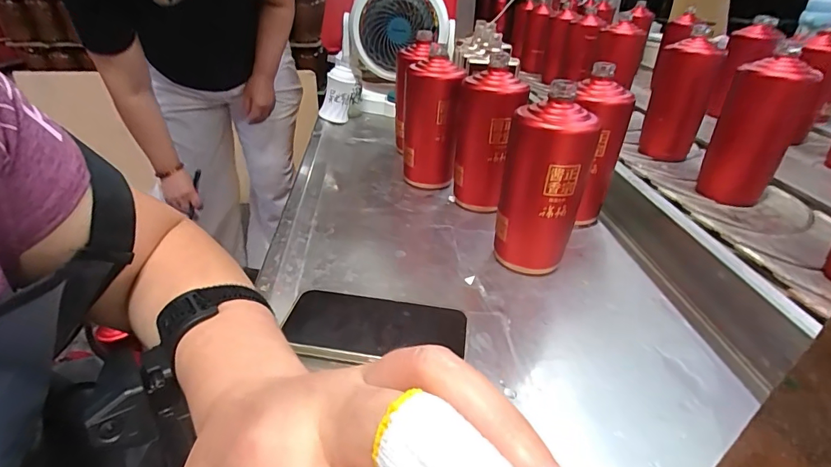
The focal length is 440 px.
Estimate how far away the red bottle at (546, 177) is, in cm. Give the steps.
Edge pixels: (566, 80), (527, 275)
True size ≈ 21.0 cm
Size in pixels = √((566 − 527)² + (275 − 80)²) = 199 px
Depth = focal length × true size ÷ size in pixels = 440 × 21.0 ÷ 199 = 46.4 cm
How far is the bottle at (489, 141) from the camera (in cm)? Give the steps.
Edge pixels: (507, 53), (462, 208)
True size ≈ 21.4 cm
Size in pixels = √((507 − 462)² + (208 − 53)²) = 161 px
Depth = focal length × true size ÷ size in pixels = 440 × 21.4 ÷ 161 = 58.5 cm
